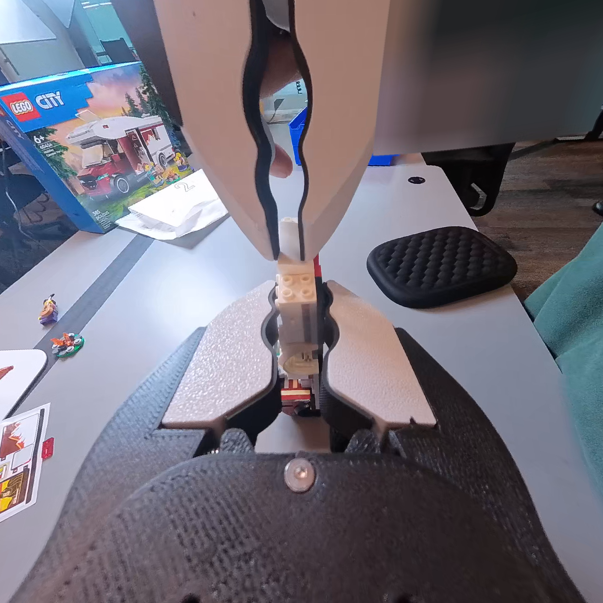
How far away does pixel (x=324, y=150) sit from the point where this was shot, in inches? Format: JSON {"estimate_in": 3.3}
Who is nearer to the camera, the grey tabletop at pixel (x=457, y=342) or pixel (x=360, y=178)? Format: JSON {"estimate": "pixel (x=360, y=178)"}
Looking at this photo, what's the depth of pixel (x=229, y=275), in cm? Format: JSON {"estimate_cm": 38.9}
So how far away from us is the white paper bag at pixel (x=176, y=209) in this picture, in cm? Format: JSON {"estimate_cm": 48.1}
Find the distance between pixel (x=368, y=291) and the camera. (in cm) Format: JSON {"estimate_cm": 34.2}
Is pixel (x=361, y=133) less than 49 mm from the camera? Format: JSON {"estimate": false}
